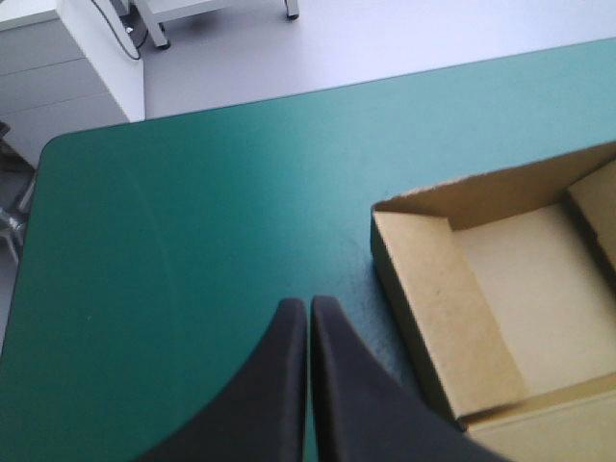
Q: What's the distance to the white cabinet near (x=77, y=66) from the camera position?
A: Approximately 150.2 cm.
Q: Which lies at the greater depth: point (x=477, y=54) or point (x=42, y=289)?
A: point (x=477, y=54)
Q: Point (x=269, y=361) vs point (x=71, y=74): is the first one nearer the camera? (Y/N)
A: Y
